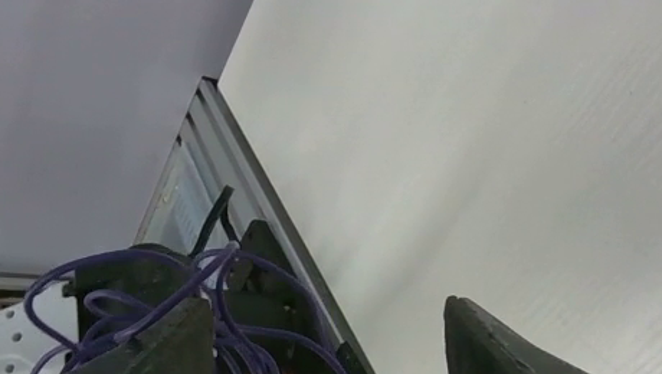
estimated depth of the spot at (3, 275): 688 mm
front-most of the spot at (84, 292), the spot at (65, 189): The spot at (84, 292)
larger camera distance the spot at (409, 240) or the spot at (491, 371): The spot at (409, 240)
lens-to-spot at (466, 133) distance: 349 mm
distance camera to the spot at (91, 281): 370 mm
